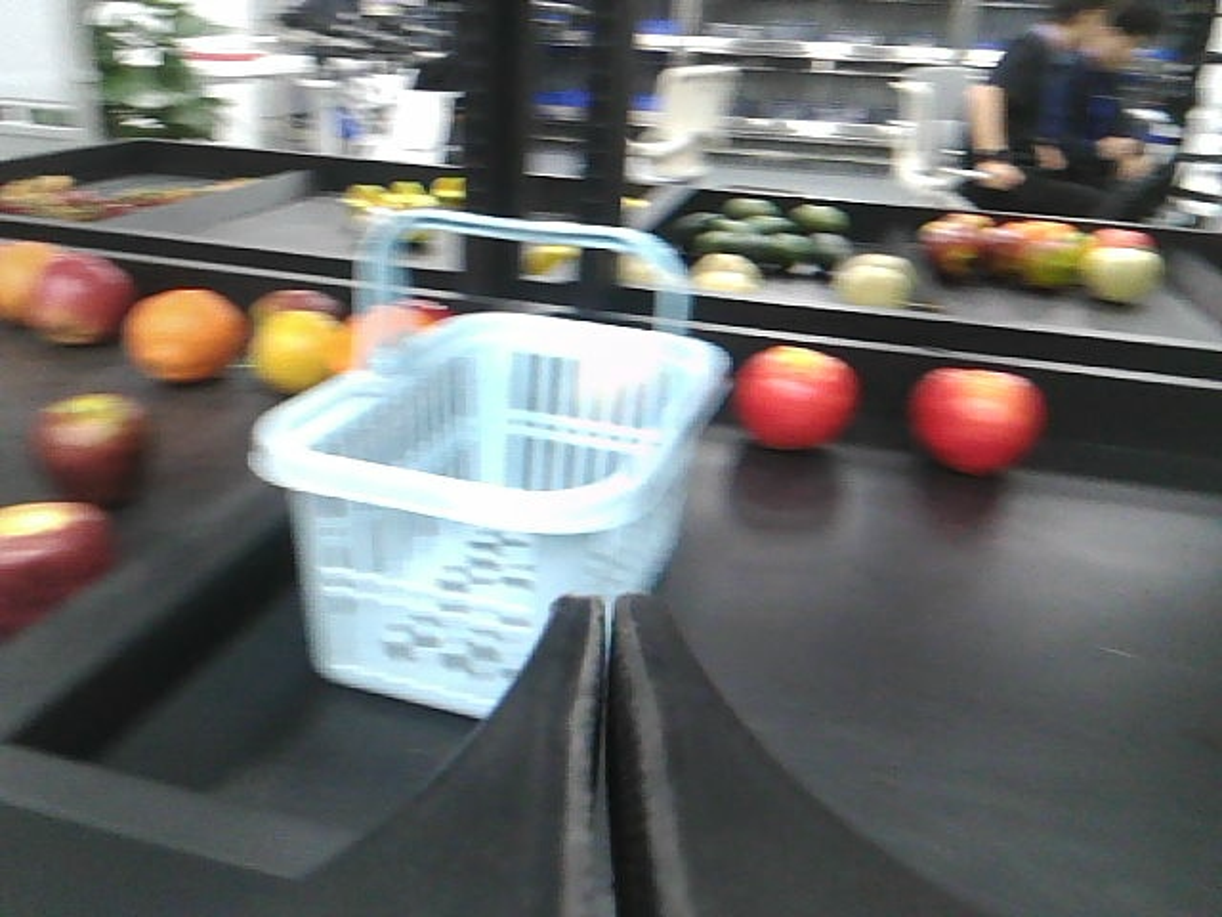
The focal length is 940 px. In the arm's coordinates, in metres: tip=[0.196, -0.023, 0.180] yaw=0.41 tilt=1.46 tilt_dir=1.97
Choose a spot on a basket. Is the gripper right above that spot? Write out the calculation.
Basket: at (430, 539)
Where the gripper would land: below the image
Error right in the image ≈ -0.068 m
Error up in the image ≈ 0.291 m
Image right, in the arm's axes = (cos(yaw), sin(yaw)) = (cos(0.41), sin(0.41)) = (0.917, 0.399)
Image up, in the arm's axes = (-sin(yaw), cos(yaw)) = (-0.399, 0.917)
Move = error right · image right + error up · image up = -0.068 · (0.917, 0.399) + 0.291 · (-0.399, 0.917) = (-0.178, 0.240) m
Target = tip + move = (0.196, -0.023) + (-0.178, 0.240) = (0.018, 0.217) m
Length of the move = √((-0.178)² + 0.240²) = 0.299 m
Lined up (within 0.02 m)? 0.299 ≥ 0.02, so no
